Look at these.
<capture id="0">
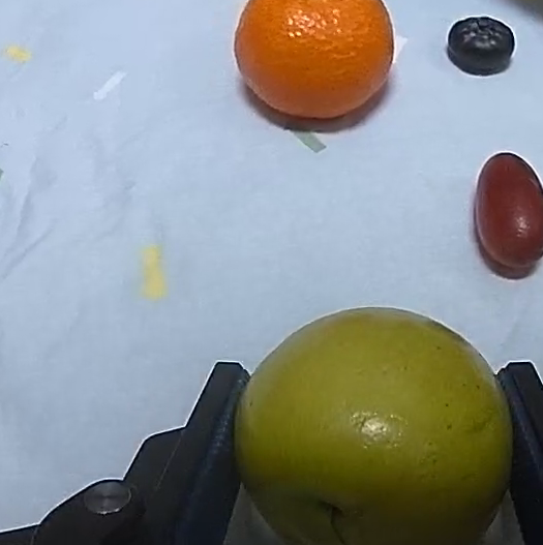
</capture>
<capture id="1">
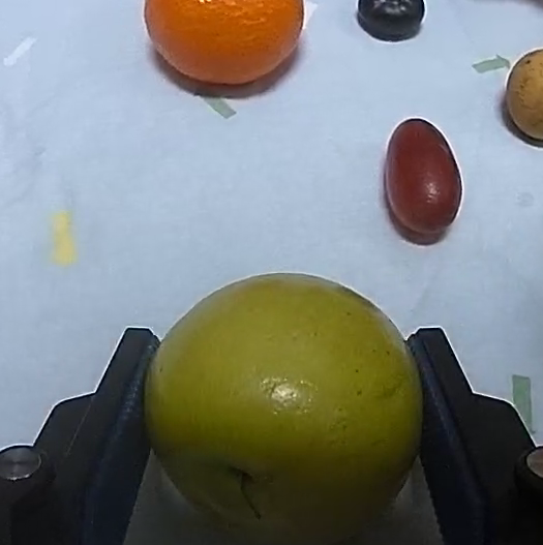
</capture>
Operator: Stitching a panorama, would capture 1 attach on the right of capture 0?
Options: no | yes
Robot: yes
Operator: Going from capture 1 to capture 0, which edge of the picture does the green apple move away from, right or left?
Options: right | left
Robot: left
